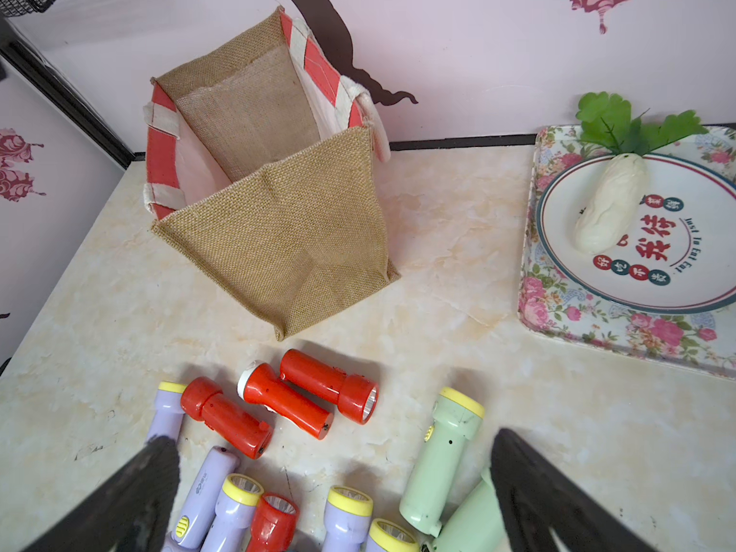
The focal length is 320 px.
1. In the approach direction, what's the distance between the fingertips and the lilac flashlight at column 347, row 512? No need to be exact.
0.12 m
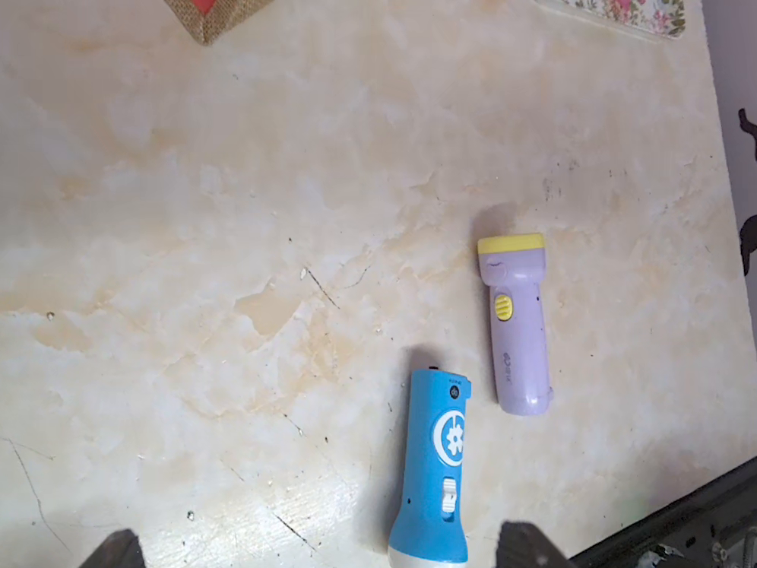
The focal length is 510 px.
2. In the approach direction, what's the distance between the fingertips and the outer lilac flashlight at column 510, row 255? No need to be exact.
0.26 m
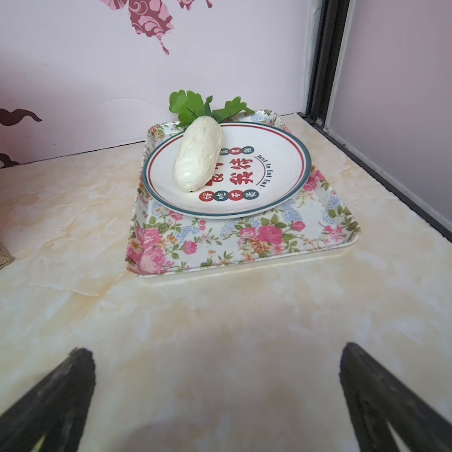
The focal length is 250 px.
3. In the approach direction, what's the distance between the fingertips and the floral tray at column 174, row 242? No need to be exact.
0.16 m
